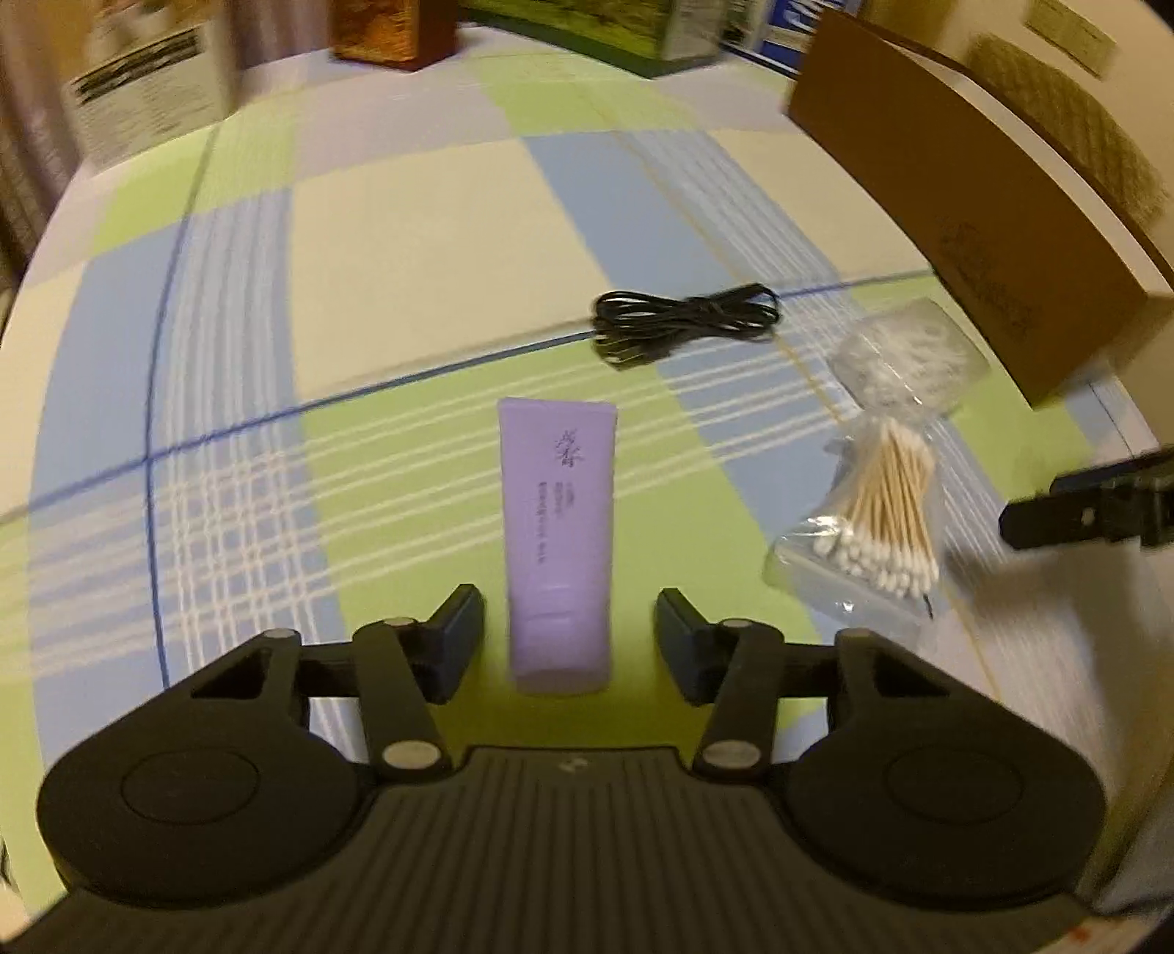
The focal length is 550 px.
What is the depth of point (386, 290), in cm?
22.7
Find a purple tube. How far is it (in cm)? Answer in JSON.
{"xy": [548, 588], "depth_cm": 14.4}
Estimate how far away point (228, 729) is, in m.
0.056
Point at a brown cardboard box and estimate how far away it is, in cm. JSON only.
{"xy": [907, 127], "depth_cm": 27.9}
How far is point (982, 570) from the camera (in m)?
0.194
